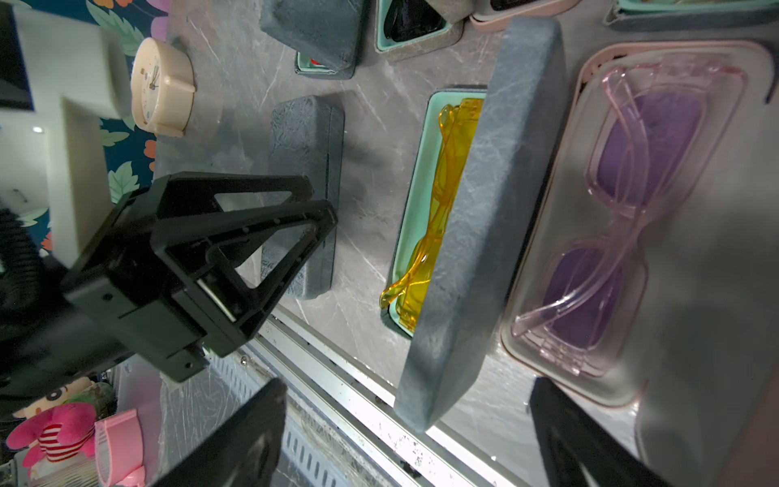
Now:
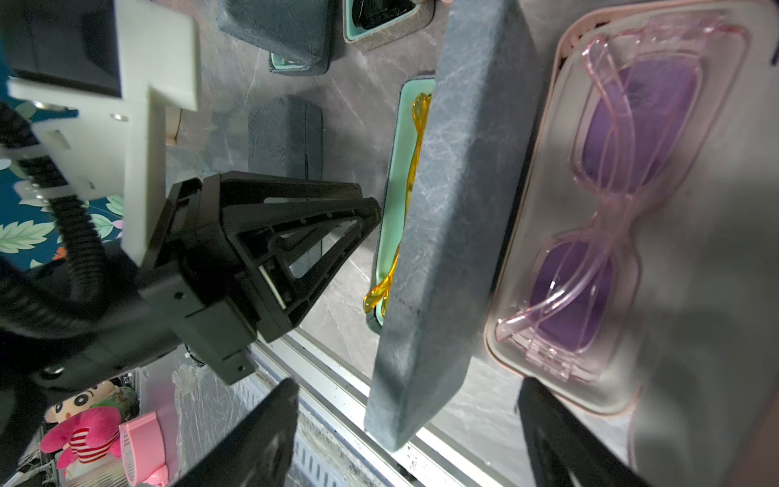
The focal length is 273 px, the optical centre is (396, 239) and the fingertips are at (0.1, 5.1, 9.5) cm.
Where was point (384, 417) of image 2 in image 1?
[417, 398]
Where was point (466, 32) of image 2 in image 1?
[518, 54]
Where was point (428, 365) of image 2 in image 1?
[459, 351]
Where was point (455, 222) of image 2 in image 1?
[497, 218]
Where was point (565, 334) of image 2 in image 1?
[576, 333]
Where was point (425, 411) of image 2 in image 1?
[450, 396]
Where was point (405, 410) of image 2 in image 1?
[437, 391]
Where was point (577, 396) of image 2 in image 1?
[586, 389]
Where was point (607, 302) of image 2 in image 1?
[616, 305]
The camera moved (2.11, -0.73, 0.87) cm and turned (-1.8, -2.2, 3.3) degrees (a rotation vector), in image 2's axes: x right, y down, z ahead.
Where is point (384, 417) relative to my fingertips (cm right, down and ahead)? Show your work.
In image 1: (417, 398)
Lens distortion: small
Without the rotation = (417, 398) rotated by (1.8, 2.2, -3.3) degrees = (436, 386)
Parallax in x = 436 - 384 = 52 px
Pixels from centre = 436 - 396 = 40 px
Depth = (focal length * move right - pixels from centre * move ahead) / parallax = (273 * 2.11 - 40 * 0.87) / 52 = (576.03 - 34.8) / 52 = 541.23 / 52 = 10.4 cm
Right of the camera: about -0.5 cm
Down from the camera: about 6.4 cm
Offset = (right, down, depth) - fingertips = (-0.5, 6.4, 10.4) - (0.1, 5.1, 9.5) = (-0.6, 1.3, 0.9) cm
Between the fingers? maybe
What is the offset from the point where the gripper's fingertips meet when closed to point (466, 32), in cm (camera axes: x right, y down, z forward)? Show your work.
In image 1: (518, 54)
Lens distortion: small
Without the rotation = (518, 54) rotated by (1.8, 2.2, -3.3) degrees = (522, 30)
Parallax in x = 522 - 466 = 56 px
Pixels from centre = 522 - 396 = 126 px
Depth = (focal length * move right - pixels from centre * move ahead) / parallax = (273 * 2.11 - 126 * 0.87) / 56 = (576.03 - 109.62) / 56 = 466.41 / 56 = 8.3 cm
Right of the camera: about 2.1 cm
Down from the camera: about -5.9 cm
Offset = (right, down, depth) - fingertips = (2.1, -5.9, 8.3) - (0.1, 5.1, 9.5) = (2.0, -11.0, -1.2) cm
Between the fingers? no
